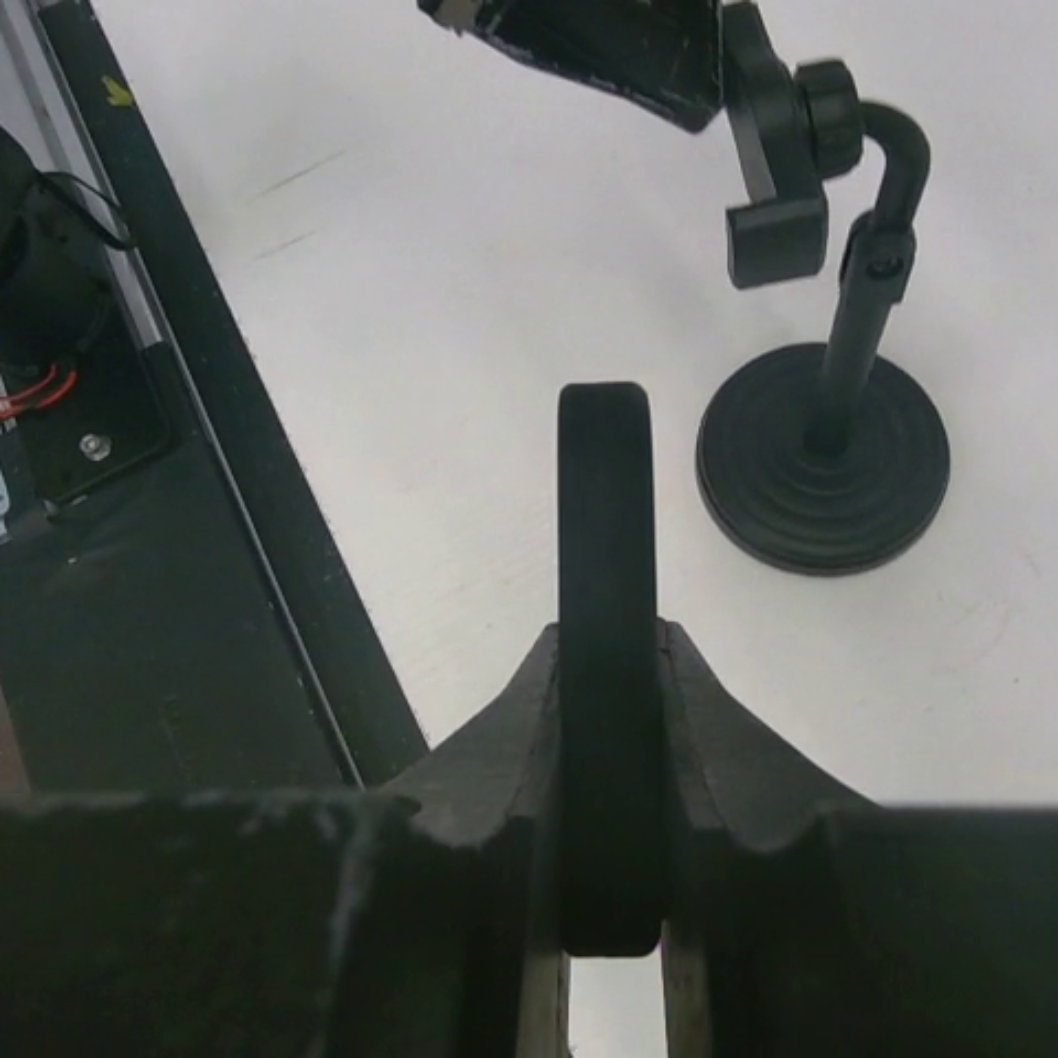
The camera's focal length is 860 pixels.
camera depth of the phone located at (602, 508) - 11.6 cm.
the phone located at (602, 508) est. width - 1.3 cm.
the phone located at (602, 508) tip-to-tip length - 7.4 cm.
